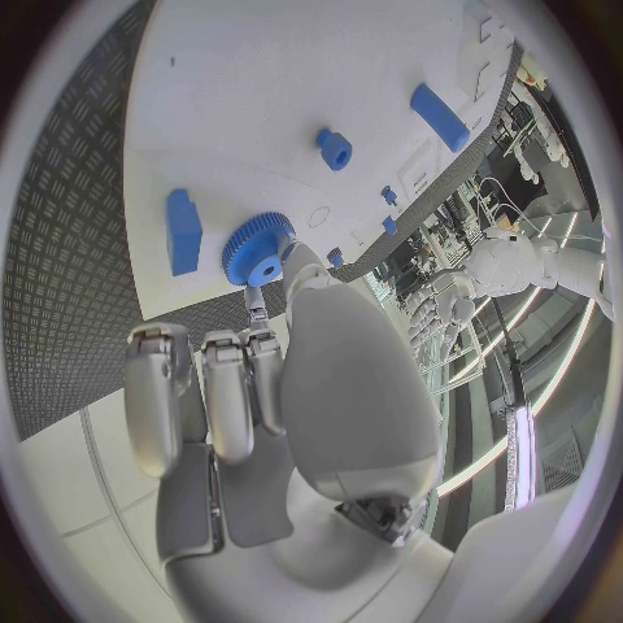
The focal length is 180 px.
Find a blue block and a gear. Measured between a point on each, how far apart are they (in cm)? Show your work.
Blue block: at (183, 232), depth ≈ 5.2 cm
Gear: at (258, 251), depth ≈ 11.4 cm
Offset in the image plane ≈ 1.6 cm
Depth offset = 11.4 - 5.2 = 6.2 cm
Straight-line distance = √(offset in the image plane² + depth offset²) = √(1.6² + 6.2²) = 6.4 cm
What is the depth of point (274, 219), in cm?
11.0
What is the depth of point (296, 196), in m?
0.11
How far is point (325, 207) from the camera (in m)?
0.14
